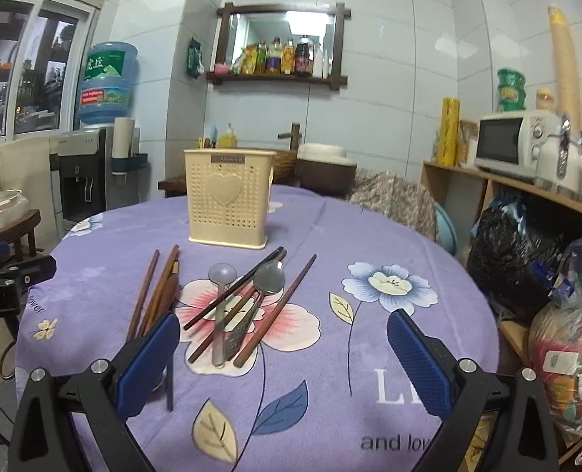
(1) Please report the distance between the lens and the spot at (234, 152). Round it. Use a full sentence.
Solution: In camera coordinates, the spot at (234, 152) has a depth of 36 cm.
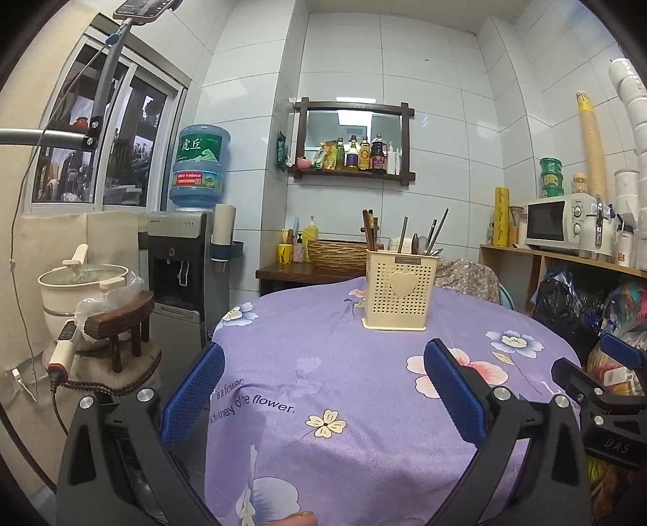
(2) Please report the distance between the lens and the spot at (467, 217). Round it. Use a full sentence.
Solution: In camera coordinates, the spot at (467, 217) has a depth of 140 cm.
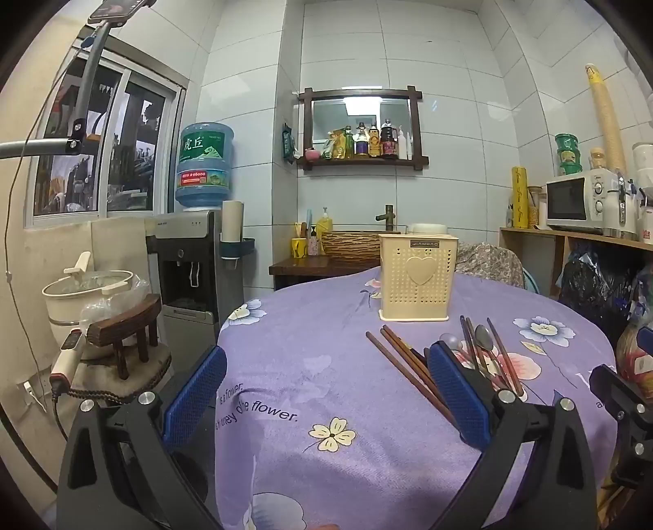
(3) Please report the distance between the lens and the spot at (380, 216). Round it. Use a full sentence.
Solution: In camera coordinates, the spot at (380, 216) has a depth of 128 cm.
